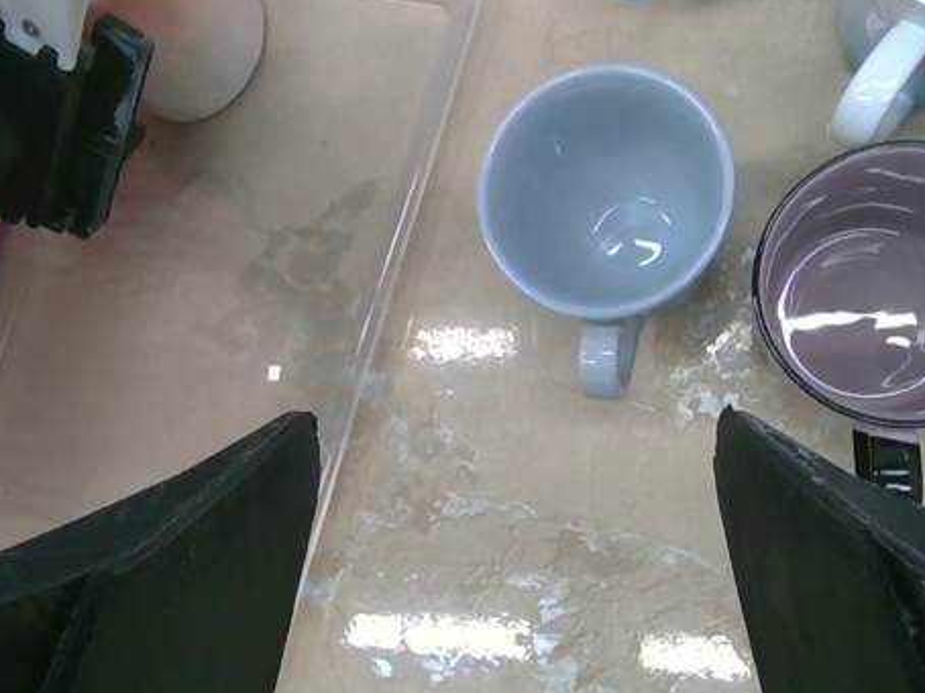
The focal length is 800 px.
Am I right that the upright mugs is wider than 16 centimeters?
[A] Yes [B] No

B

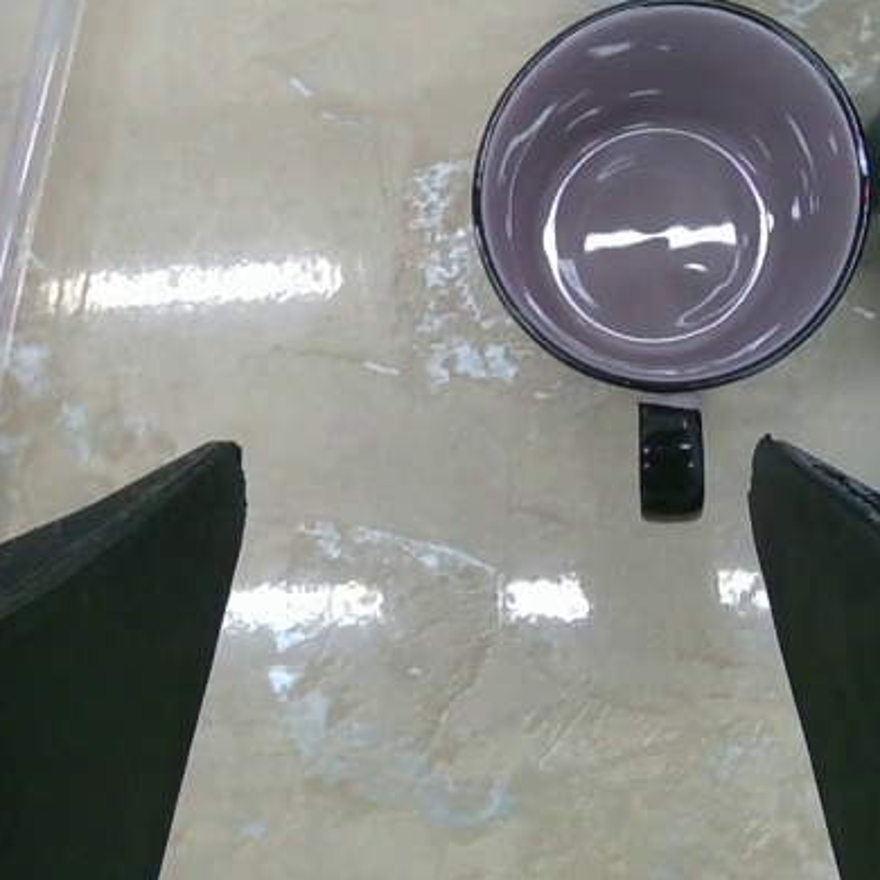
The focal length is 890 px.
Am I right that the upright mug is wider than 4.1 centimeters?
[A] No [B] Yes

B

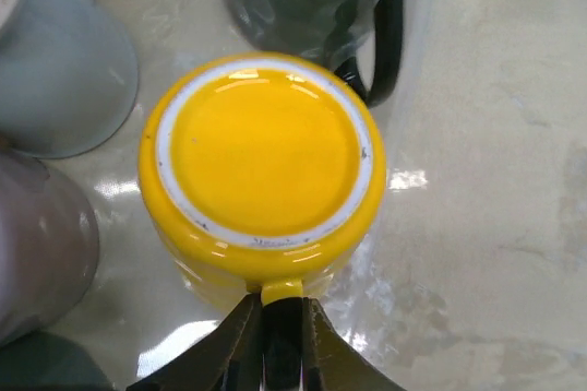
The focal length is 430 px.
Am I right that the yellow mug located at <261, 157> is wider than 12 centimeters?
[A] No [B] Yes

A

